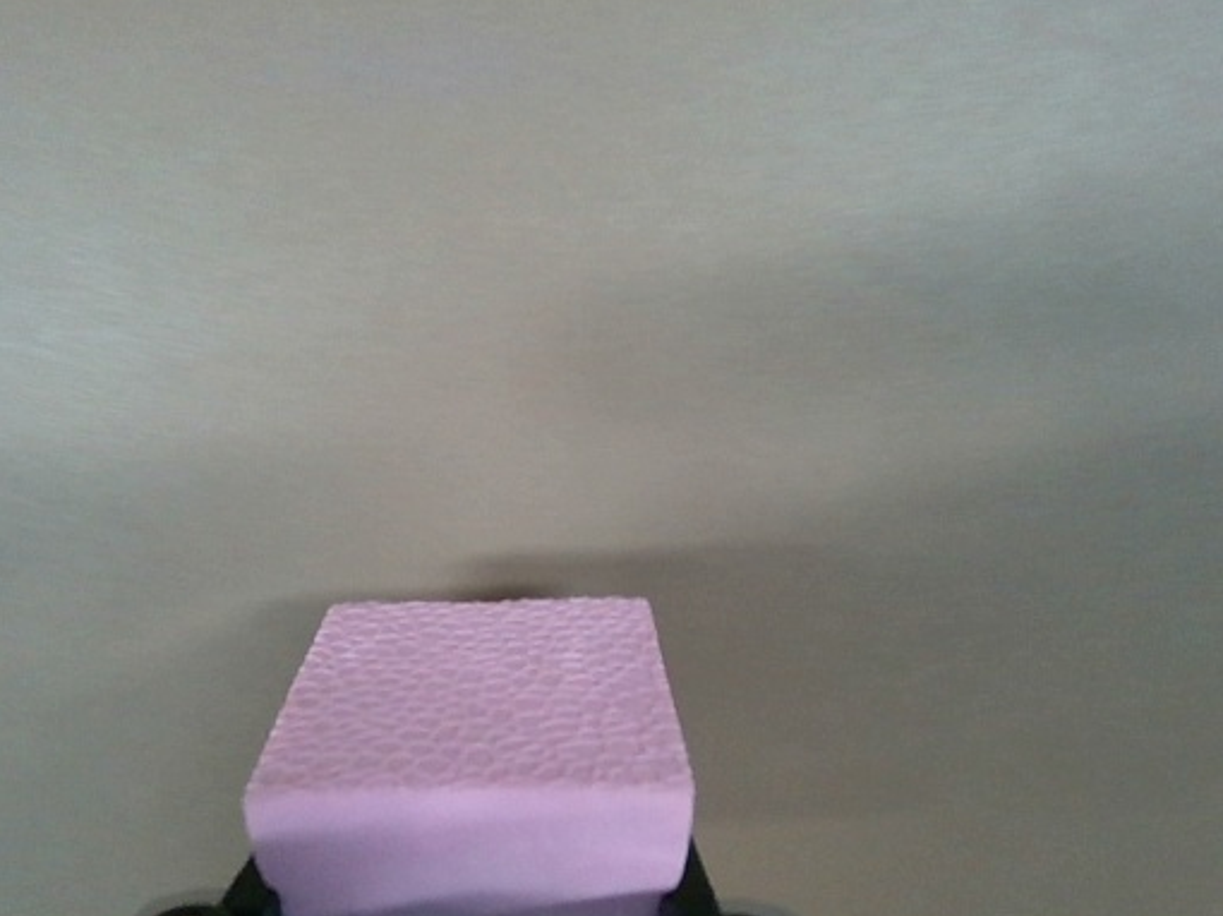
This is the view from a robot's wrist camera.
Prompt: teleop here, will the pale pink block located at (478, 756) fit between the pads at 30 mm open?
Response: No

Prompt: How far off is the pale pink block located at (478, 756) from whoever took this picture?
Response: About 128 mm

